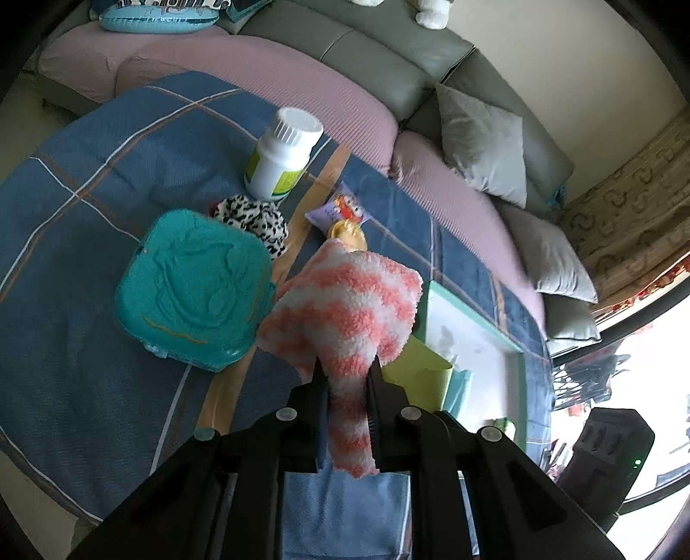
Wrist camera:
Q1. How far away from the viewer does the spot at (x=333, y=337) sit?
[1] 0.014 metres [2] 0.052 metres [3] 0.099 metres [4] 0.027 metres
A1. 3

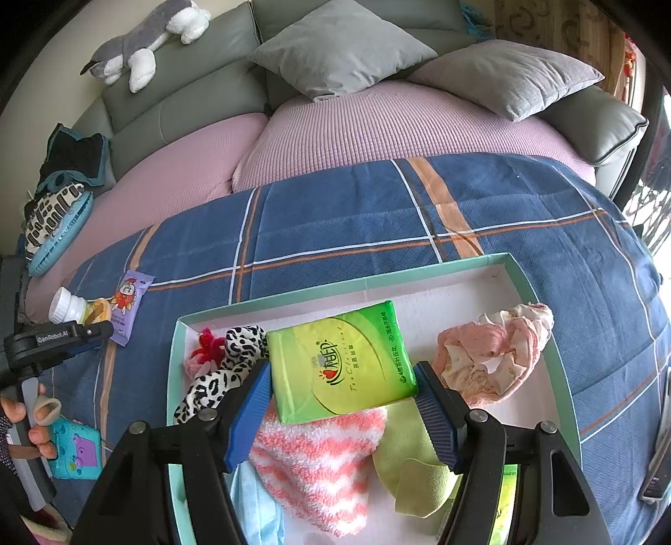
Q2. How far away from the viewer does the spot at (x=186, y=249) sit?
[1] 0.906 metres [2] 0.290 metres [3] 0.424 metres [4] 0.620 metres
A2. 2

